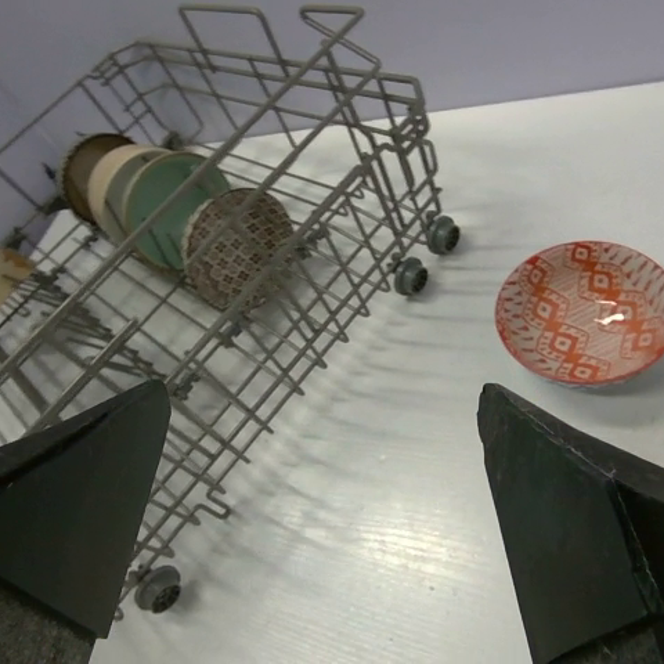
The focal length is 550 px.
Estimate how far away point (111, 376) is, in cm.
55.9
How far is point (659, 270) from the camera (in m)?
0.367
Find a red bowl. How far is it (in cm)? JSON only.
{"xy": [588, 313], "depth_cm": 41.7}
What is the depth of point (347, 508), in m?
0.418
